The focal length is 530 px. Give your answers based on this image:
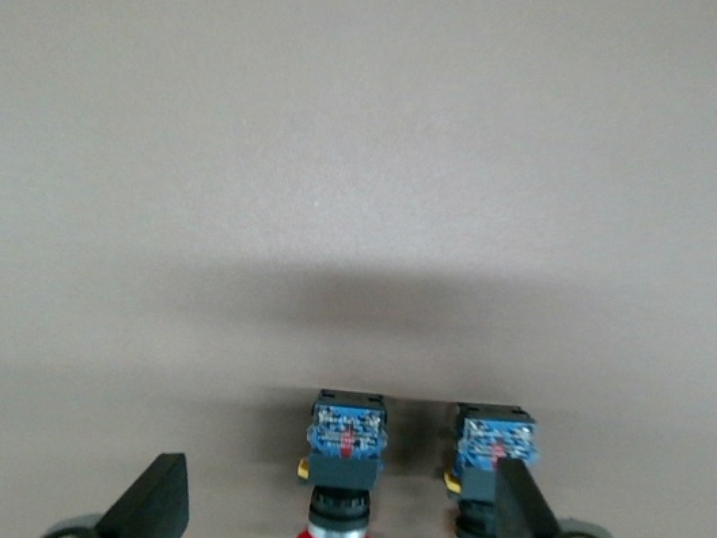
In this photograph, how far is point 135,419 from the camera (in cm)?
27.2

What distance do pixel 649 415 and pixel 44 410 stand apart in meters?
0.312

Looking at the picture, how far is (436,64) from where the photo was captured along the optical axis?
25.9cm

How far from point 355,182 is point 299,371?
9.9 centimetres

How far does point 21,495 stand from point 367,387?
0.189 meters

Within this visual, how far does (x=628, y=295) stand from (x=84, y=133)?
0.933 feet

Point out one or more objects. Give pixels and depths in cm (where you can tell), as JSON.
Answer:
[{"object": "yellow-capped button", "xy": [486, 501]}, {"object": "red-capped button", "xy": [340, 488], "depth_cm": 24.3}]

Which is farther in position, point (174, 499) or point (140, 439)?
point (140, 439)

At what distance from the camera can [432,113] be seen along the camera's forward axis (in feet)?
0.852

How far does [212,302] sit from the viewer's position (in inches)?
10.55

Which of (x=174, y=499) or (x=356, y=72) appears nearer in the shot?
(x=174, y=499)

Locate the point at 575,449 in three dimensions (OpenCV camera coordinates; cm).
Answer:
(11.2, 9.3, 26.3)

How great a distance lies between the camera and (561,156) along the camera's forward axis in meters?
0.258

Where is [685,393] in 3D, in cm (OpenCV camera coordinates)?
(16.8, 6.4, 26.0)

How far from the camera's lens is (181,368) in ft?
0.886

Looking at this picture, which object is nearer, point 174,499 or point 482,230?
point 174,499

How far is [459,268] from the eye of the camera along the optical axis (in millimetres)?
262

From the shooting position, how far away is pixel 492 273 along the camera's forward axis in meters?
0.262
